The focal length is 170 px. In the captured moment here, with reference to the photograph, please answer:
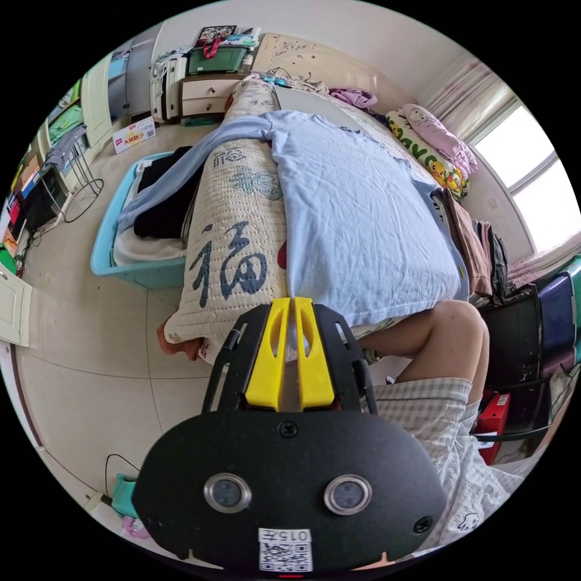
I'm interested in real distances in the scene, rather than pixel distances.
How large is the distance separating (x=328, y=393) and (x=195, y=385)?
2.184ft

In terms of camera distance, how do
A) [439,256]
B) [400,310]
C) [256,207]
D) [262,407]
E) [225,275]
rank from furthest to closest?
[439,256] > [400,310] > [256,207] > [225,275] > [262,407]

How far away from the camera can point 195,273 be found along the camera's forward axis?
0.182 m

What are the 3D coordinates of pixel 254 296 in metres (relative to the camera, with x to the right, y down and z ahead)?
(-0.039, 0.001, 0.170)

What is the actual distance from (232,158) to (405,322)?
47.4 centimetres

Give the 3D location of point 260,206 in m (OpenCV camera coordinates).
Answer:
(-0.044, -0.122, 0.212)

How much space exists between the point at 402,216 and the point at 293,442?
427mm

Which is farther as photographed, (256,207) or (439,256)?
(439,256)

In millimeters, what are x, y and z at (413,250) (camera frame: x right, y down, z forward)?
(237, -88, 276)

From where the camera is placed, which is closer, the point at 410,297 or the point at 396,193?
the point at 410,297

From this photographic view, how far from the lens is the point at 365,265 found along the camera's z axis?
0.214m

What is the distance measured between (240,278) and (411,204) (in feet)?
1.622

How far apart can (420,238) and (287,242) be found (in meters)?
0.327

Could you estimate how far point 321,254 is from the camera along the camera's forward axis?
0.633ft

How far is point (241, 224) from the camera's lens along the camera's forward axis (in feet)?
0.622

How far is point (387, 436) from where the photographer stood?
0.132 feet

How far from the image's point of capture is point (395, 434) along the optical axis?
0.040 m

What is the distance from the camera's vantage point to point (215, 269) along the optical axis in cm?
17.5

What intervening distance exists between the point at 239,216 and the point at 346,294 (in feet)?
0.535

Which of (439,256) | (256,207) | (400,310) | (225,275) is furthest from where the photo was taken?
(439,256)

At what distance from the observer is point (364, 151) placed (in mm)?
393

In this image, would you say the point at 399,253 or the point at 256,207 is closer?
the point at 256,207

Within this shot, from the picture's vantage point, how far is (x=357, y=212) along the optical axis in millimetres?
248
